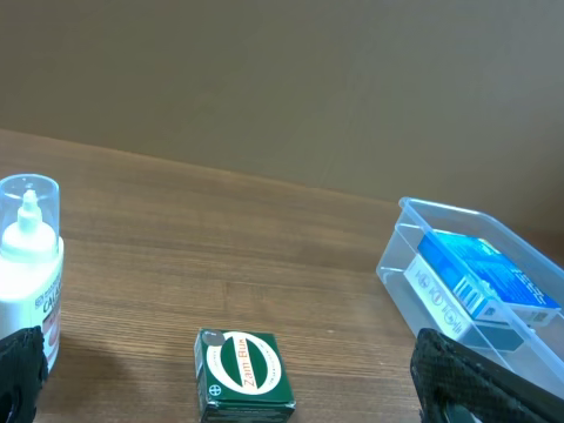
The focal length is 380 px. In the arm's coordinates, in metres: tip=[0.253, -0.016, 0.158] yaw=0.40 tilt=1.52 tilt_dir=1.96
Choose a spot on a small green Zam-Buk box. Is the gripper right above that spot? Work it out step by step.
Small green Zam-Buk box: pixel (242, 377)
Spot straight below the gripper: below the image
Error right in the image ≈ 0.044 m
Error up in the image ≈ 0.104 m
Image right, in the arm's axes = (cos(yaw), sin(yaw)) = (cos(0.40), sin(0.40)) = (0.921, 0.389)
Image up, in the arm's axes = (-sin(yaw), cos(yaw)) = (-0.389, 0.921)
Move = error right * image right + error up * image up = 0.044 * (0.921, 0.389) + 0.104 * (-0.389, 0.921) = (0.000, 0.113) m
Goal = tip + move = (0.253, -0.016) + (0.000, 0.113) = (0.253, 0.097) m
Distance to move = sqrt(0.000^2 + 0.113^2) = 0.113 m
Lined up (within 0.02 m)? 0.113 >= 0.02, so no
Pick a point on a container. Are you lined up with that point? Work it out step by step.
Container: pixel (539, 348)
Spot straight below the gripper: below the image
Error right in the image ≈ 0.246 m
Error up in the image ≈ 0.120 m
Image right, in the arm's axes = (cos(yaw), sin(yaw)) = (cos(0.40), sin(0.40)) = (0.921, 0.389)
Image up, in the arm's axes = (-sin(yaw), cos(yaw)) = (-0.389, 0.921)
Move = error right * image right + error up * image up = 0.246 * (0.921, 0.389) + 0.120 * (-0.389, 0.921) = (0.180, 0.206) m
Goal = tip + move = (0.253, -0.016) + (0.180, 0.206) = (0.433, 0.190) m
Distance to move = sqrt(0.180^2 + 0.206^2) = 0.274 m
Lined up (within 0.02 m)? 0.274 >= 0.02, so no
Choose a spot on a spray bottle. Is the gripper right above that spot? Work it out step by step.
Spray bottle: pixel (27, 268)
Spot straight below the gripper: below the image
Error right in the image ≈ -0.091 m
Error up in the image ≈ 0.091 m
Image right, in the arm's axes = (cos(yaw), sin(yaw)) = (cos(0.40), sin(0.40)) = (0.921, 0.389)
Image up, in the arm's axes = (-sin(yaw), cos(yaw)) = (-0.389, 0.921)
Move = error right * image right + error up * image up = -0.091 * (0.921, 0.389) + 0.091 * (-0.389, 0.921) = (-0.119, 0.048) m
Goal = tip + move = (0.253, -0.016) + (-0.119, 0.048) = (0.134, 0.032) m
Distance to move = sqrt((-0.119)^2 + 0.048^2) = 0.128 m
Lined up (within 0.02 m)? 0.128 >= 0.02, so no
